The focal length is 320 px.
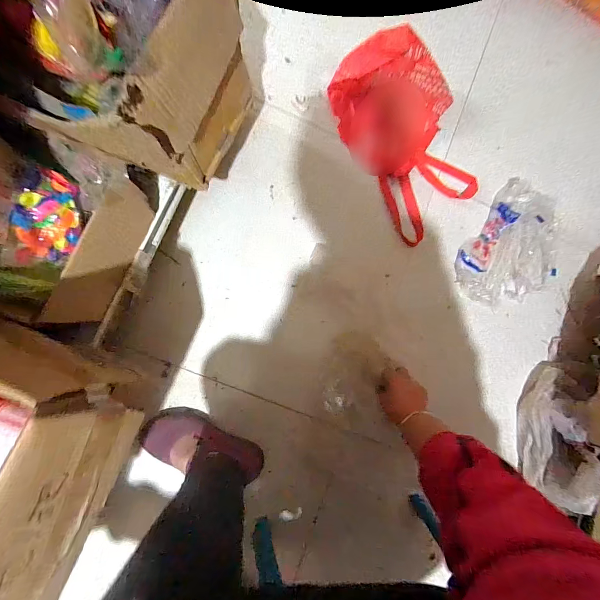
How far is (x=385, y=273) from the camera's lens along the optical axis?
28.02 inches

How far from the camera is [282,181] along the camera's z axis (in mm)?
703

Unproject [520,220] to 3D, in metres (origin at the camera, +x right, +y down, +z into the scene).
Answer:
(0.495, -0.179, 0.720)

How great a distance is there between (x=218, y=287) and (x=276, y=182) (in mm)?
260

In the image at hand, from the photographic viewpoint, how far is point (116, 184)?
1.389 ft

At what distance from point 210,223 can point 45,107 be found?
1.155 ft

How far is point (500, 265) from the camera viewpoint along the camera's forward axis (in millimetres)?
734

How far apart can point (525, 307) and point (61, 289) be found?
893 millimetres

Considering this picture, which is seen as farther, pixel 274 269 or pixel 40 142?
pixel 274 269

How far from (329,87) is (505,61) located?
700mm

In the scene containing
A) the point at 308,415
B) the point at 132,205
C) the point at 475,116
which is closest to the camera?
the point at 132,205

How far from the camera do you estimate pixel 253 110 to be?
695 mm

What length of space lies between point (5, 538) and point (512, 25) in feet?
4.973

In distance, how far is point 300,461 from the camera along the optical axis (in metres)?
0.661

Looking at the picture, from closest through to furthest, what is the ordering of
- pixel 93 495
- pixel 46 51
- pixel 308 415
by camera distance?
pixel 46 51 < pixel 93 495 < pixel 308 415

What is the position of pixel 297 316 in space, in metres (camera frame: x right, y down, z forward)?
(-0.005, 0.037, 0.690)

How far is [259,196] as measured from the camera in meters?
0.697

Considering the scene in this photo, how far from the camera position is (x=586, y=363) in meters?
0.641

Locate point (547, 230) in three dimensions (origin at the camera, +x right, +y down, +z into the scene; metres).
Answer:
(0.571, -0.159, 0.740)

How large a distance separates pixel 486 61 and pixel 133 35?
1.129 m

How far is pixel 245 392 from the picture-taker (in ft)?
2.191

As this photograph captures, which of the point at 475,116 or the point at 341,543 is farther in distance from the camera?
the point at 475,116
